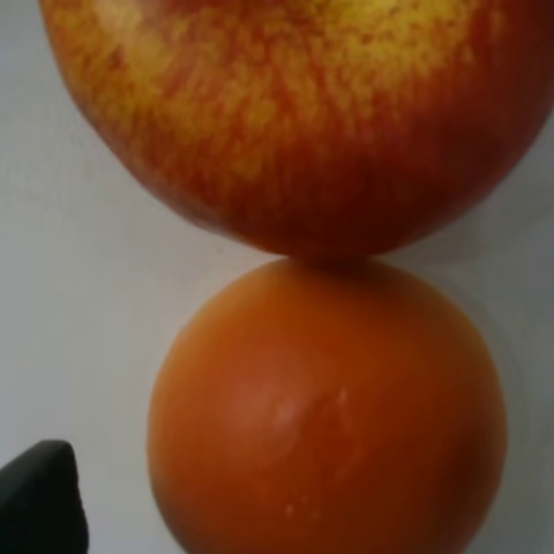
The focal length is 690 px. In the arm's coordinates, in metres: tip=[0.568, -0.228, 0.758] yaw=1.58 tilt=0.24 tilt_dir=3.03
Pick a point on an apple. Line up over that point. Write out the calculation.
Apple: at (313, 115)
Going straight down, the gripper lands at: (356, 460)
Offset right in the picture ≈ -0.006 m
Offset up in the picture ≈ 0.055 m
Picture right, in the arm's axes = (cos(yaw), sin(yaw)) = (cos(1.58), sin(1.58)) = (-0.009, 1.000)
Picture up, in the arm's axes = (-sin(yaw), cos(yaw)) = (-1.000, -0.009)
Move = offset right × picture right + offset up × picture up = -0.006 × (-0.009, 1.000) + 0.055 × (-1.000, -0.009) = (-0.055, -0.006) m
Goal = tip + move = (0.568, -0.228) + (-0.055, -0.006) = (0.513, -0.234) m
Length of the move = √((-0.055)² + (-0.006)²) = 0.055 m
Lined up to begin with (within 0.02 m)? 0.055 ≥ 0.02, so no
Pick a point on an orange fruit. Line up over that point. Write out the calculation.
Orange fruit: at (329, 416)
Going straight down, the gripper lands at: (356, 460)
Offset right in the picture ≈ -0.005 m
Offset up in the picture ≈ 0.014 m
Picture right, in the arm's axes = (cos(yaw), sin(yaw)) = (cos(1.58), sin(1.58)) = (-0.009, 1.000)
Picture up, in the arm's axes = (-sin(yaw), cos(yaw)) = (-1.000, -0.009)
Move = offset right × picture right + offset up × picture up = -0.005 × (-0.009, 1.000) + 0.014 × (-1.000, -0.009) = (-0.014, -0.005) m
Goal = tip + move = (0.568, -0.228) + (-0.014, -0.005) = (0.554, -0.233) m
Length of the move = √((-0.014)² + (-0.005)²) = 0.015 m
Lined up to begin with (within 0.02 m)? 0.015 < 0.02, so yes
